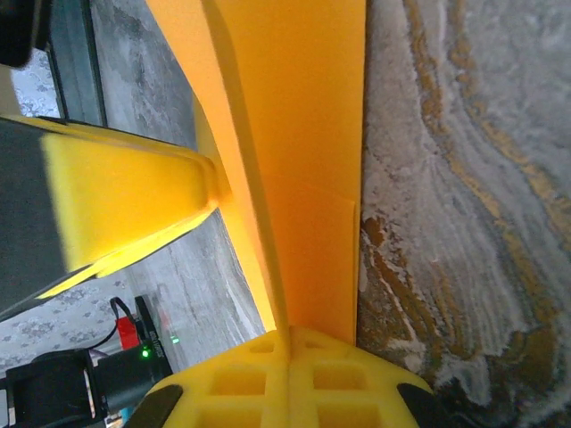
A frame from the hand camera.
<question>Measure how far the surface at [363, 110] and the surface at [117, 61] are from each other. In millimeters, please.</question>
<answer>267mm.</answer>
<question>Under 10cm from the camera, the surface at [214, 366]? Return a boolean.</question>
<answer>True</answer>
